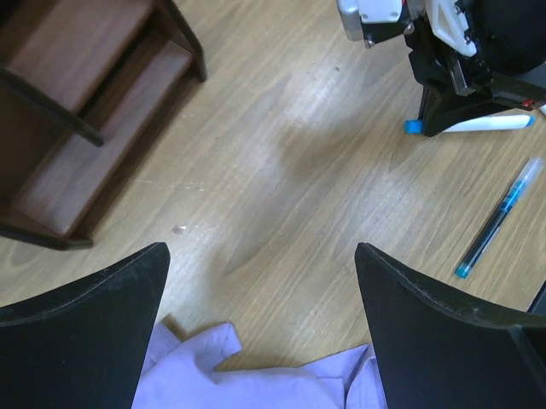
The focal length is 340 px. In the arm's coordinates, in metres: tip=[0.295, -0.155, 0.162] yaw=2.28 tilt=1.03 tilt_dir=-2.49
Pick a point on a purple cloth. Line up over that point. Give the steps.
Purple cloth: pixel (179, 378)
Going straight down, the gripper lands at: (253, 255)
Gap right in the image ≈ -0.054 m
Gap up in the image ≈ -0.087 m
Image right, in the arm's axes = (cos(yaw), sin(yaw)) = (cos(2.28), sin(2.28)) = (-0.651, 0.759)
Image up, in the arm's axes = (-sin(yaw), cos(yaw)) = (-0.759, -0.651)
Move = gap right * image right + gap up * image up = -0.054 * (-0.651, 0.759) + (-0.087) * (-0.759, -0.651) = (0.101, 0.016) m
Target = tip + move = (0.295, -0.155) + (0.101, 0.016) = (0.396, -0.139) m
Distance to move = sqrt(0.101^2 + 0.016^2) = 0.102 m
Lined up to begin with (within 0.02 m)? 0.102 >= 0.02, so no
